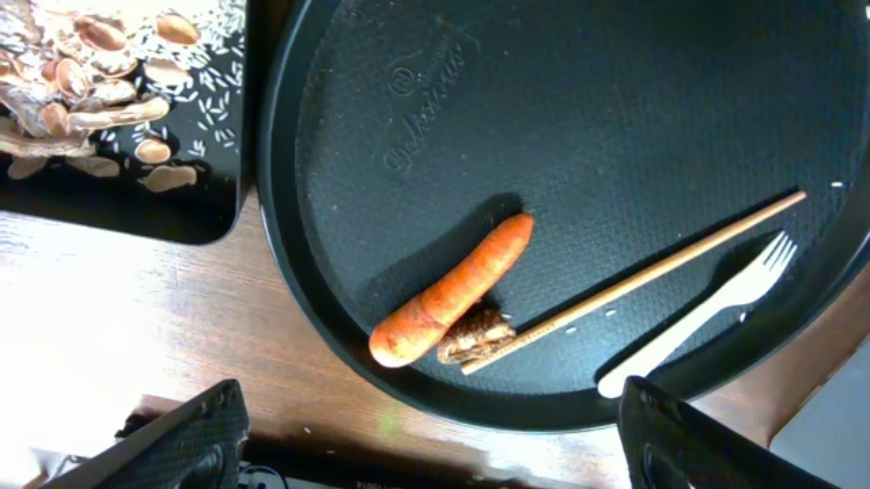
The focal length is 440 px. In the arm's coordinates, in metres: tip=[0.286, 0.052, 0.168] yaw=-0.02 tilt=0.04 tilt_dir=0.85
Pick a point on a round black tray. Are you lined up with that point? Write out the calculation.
Round black tray: pixel (630, 117)
Where the gripper would land: (428, 177)
Error right in the picture ≈ 0.111 m
Error up in the picture ≈ 0.034 m
Picture right, in the arm's axes = (cos(yaw), sin(yaw)) = (cos(-0.02), sin(-0.02)) = (1.000, -0.020)
Picture up, in the arm's axes = (-sin(yaw), cos(yaw)) = (0.020, 1.000)
Move = error right × picture right + error up × picture up = 0.111 × (1.000, -0.020) + 0.034 × (0.020, 1.000) = (0.112, 0.032) m
Goal = tip + move = (0.286, 0.052) + (0.112, 0.032) = (0.398, 0.084) m
Length of the move = √(0.112² + 0.032²) = 0.116 m
Lined up (within 0.02 m)? 0.116 ≥ 0.02, so no
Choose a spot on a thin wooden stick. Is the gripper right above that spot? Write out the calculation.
Thin wooden stick: pixel (732, 230)
Where the gripper would land: (428, 177)
Error right in the picture ≈ 0.190 m
Error up in the picture ≈ -0.033 m
Picture right, in the arm's axes = (cos(yaw), sin(yaw)) = (cos(-0.02), sin(-0.02)) = (1.000, -0.020)
Picture up, in the arm's axes = (-sin(yaw), cos(yaw)) = (0.020, 1.000)
Move = error right × picture right + error up × picture up = 0.190 × (1.000, -0.020) + (-0.033) × (0.020, 1.000) = (0.189, -0.037) m
Goal = tip + move = (0.286, 0.052) + (0.189, -0.037) = (0.475, 0.015) m
Length of the move = √(0.189² + (-0.037)²) = 0.193 m
Lined up (within 0.02 m)? 0.193 ≥ 0.02, so no
